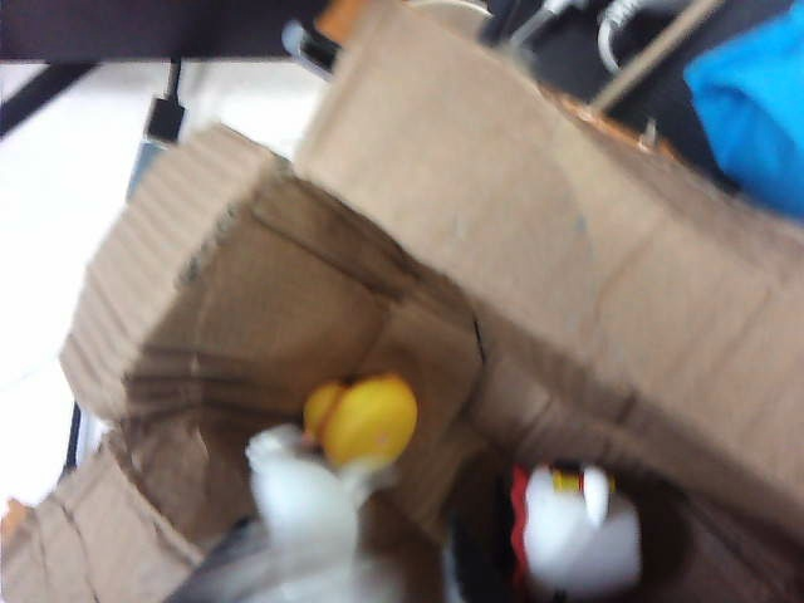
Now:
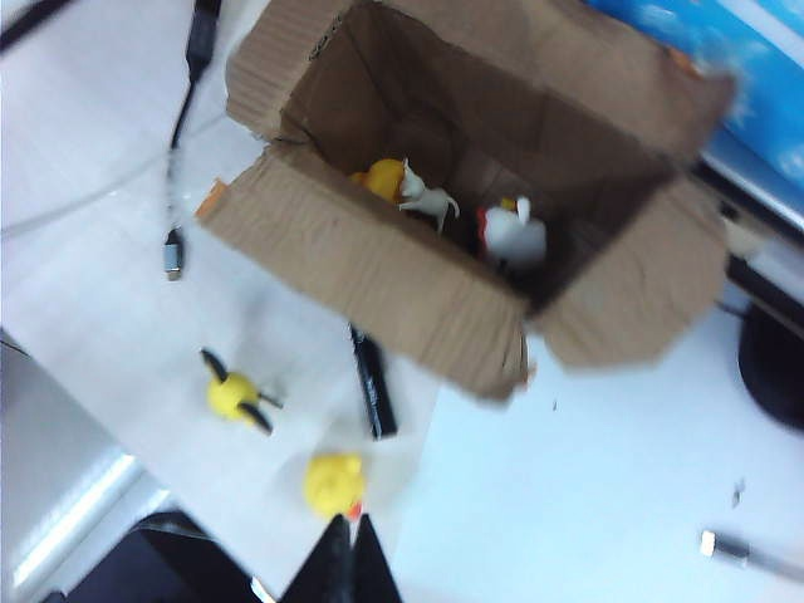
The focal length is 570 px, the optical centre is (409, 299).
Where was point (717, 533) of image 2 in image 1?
out of view
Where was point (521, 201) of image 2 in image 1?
[591, 477]
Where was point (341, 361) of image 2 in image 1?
out of view
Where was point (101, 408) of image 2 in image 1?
out of view
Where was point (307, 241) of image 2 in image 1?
out of view
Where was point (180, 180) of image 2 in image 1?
hidden
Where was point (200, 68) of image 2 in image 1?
hidden
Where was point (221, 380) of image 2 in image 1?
out of view
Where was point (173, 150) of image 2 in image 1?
hidden
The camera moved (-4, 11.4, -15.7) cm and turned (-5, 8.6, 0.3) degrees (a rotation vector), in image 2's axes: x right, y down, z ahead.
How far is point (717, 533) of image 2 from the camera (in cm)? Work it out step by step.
In image 1: out of view, so can't triangulate
Depth ≈ 37.3 cm
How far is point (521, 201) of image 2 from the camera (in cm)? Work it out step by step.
In image 1: (591, 477)
Lens distortion: small
Without the rotation = (591, 477) rotated by (5, -8.6, -0.3) degrees = (498, 418)
Parallax in y = 418 - 201 = 217 px
Pixels from centre = 418 - 299 = 119 px
Depth = (focal length × move down - pixels from centre × move ahead) / parallax = (570 × 11.4 - 119 × (-15.7)) / 217 = (6498 - (-1868.3)) / 217 = 8366.3 / 217 = 38.6 cm
